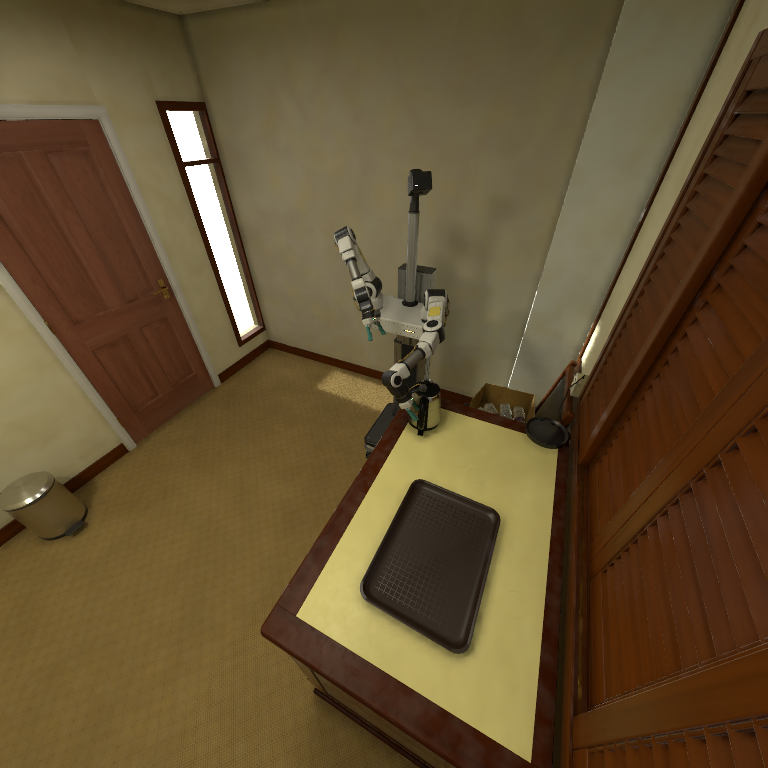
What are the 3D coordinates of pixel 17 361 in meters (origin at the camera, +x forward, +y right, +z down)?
(1.832, -2.051, -0.126)

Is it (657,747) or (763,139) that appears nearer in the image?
(657,747)

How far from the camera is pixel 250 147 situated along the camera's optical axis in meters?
2.397

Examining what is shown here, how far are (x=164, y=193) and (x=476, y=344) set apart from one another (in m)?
2.475

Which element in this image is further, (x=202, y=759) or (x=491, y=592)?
(x=202, y=759)

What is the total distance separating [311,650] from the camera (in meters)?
0.868

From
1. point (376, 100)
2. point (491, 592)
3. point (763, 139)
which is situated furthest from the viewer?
point (376, 100)

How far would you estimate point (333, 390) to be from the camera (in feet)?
10.097

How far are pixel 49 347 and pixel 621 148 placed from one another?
10.203 feet

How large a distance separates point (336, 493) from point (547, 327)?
1.699 metres

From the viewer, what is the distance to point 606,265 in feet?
5.238

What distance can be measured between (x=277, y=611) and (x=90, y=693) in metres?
1.360

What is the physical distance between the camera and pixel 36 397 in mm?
1949

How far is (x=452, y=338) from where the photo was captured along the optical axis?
8.492 ft

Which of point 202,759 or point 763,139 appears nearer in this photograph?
point 763,139

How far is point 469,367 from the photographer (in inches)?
105.37

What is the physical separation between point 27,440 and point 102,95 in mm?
2050

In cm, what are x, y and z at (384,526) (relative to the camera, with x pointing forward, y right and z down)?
(112.8, 0.2, 49.1)

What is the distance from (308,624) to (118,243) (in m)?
2.494

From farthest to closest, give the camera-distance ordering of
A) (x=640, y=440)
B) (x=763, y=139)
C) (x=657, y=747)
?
1. (x=640, y=440)
2. (x=763, y=139)
3. (x=657, y=747)

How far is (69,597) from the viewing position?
69.42 inches

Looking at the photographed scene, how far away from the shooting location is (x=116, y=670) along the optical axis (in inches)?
60.19

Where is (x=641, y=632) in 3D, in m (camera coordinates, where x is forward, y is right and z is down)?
(0.650, 0.512, 0.494)
